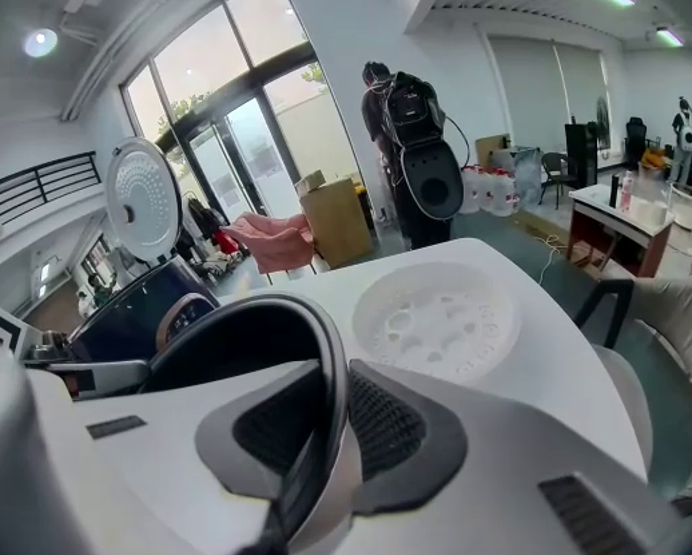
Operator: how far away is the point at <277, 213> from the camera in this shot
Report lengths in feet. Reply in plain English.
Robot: Close to 10.3 ft.
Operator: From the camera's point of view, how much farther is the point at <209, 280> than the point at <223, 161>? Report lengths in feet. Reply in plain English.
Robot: The point at <209, 280> sits 1.8 ft further back.
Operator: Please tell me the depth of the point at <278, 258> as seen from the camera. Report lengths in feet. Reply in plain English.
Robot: 5.8 ft, roughly.
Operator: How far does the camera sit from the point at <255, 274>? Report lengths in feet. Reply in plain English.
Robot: I'd say 8.9 ft.
